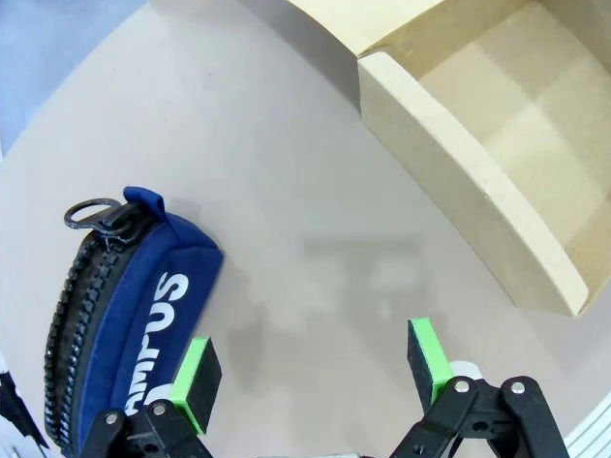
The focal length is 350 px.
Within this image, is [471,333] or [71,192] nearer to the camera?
[471,333]

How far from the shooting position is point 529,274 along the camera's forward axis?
0.169m

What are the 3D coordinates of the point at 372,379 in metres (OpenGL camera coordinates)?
(0.048, -0.107, -0.233)

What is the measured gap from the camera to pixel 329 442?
0.759 ft

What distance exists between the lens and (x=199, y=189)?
27.2 centimetres

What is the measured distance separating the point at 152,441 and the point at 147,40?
1.191 feet

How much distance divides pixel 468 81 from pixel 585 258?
0.535ft

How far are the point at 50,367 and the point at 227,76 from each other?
26.6cm

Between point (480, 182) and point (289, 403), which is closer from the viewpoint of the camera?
point (480, 182)

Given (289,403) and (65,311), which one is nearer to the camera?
(65,311)

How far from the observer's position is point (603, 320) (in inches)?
8.12

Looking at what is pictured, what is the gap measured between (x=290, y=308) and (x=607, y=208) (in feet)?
0.870

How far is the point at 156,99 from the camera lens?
0.958 feet

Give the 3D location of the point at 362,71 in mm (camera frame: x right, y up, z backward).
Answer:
(32, 87, -179)

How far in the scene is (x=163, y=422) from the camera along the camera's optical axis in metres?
0.087

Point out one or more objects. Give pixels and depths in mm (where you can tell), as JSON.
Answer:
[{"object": "navy pouch", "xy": [121, 308], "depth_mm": 178}, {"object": "metal ring", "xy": [89, 211]}]

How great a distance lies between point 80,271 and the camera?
177 millimetres

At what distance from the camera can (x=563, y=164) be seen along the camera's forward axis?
0.227 metres
